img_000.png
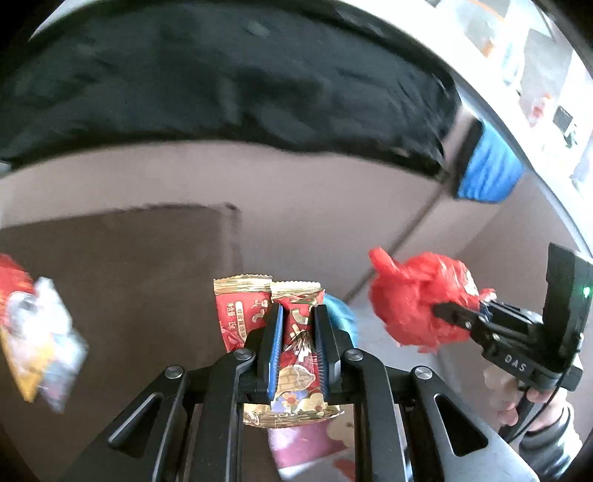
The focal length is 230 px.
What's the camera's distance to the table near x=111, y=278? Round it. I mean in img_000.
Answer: 7 in
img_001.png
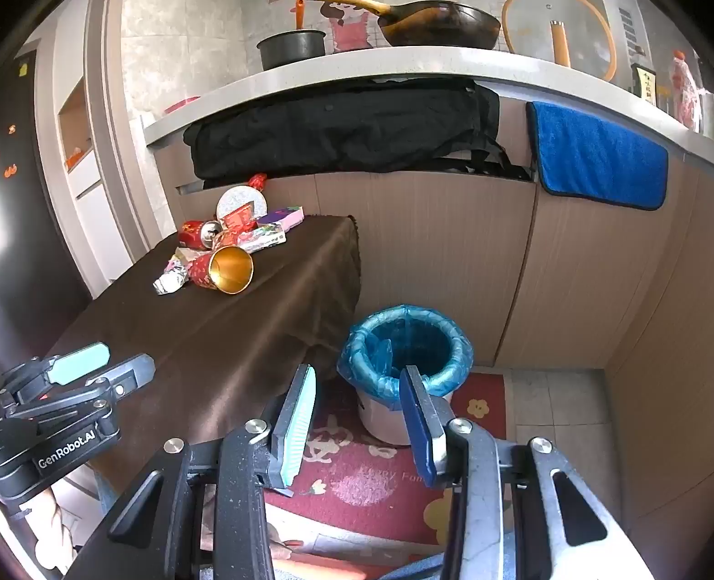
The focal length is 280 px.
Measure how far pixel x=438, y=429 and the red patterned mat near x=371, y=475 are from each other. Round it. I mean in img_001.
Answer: 25 in
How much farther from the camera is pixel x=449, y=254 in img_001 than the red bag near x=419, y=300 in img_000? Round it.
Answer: 15 in
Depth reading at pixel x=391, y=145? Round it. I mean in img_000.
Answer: 10 in
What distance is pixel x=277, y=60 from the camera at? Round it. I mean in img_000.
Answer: 6 in
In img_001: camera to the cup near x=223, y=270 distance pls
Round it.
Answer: 14 in
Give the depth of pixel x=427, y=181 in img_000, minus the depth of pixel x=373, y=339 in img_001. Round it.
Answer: -10 in
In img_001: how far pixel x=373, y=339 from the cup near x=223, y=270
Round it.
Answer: 14 in
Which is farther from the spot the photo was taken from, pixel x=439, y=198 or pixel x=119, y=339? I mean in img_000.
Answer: pixel x=439, y=198
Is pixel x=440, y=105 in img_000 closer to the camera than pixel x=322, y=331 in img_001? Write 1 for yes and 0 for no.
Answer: 1
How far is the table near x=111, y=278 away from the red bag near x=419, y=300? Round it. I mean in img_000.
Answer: 12 in
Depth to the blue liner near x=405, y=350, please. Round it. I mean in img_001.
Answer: 26 in
